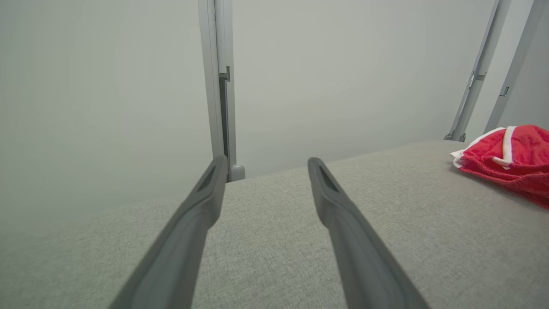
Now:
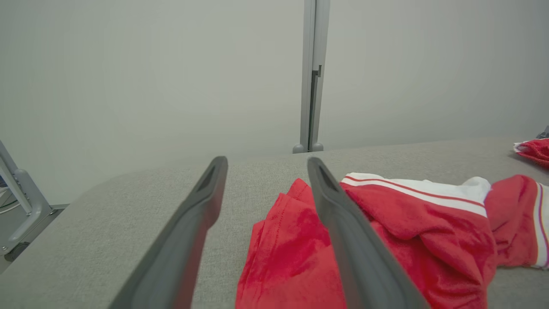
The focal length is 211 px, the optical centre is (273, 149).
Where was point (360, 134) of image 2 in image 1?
[286, 150]
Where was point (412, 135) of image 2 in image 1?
[340, 146]
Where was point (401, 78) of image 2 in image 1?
[324, 84]
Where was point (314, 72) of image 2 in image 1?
[221, 75]
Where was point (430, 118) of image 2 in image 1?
[355, 127]
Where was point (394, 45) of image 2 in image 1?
[313, 46]
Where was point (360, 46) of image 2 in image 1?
[276, 45]
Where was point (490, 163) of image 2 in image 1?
[436, 180]
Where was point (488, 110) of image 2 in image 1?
[405, 116]
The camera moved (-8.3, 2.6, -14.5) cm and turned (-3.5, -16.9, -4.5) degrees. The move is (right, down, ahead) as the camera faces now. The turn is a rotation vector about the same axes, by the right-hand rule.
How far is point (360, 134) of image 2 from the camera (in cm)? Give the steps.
Same point in image 1: (286, 150)
Lens distortion: small
With the camera's turn undone = (286, 150) rotated by (3.5, 16.9, 4.5) degrees = (352, 140)
Disparity in x = 352 - 360 = -8 px, too small to triangulate
Estimated depth ≈ 74.6 cm
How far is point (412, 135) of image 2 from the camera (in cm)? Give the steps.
Same point in image 1: (340, 146)
Lens distortion: small
With the camera's turn undone = (340, 146) rotated by (3.5, 16.9, 4.5) degrees = (419, 140)
Disparity in x = 419 - 412 = 7 px, too small to triangulate
Estimated depth ≈ 76.8 cm
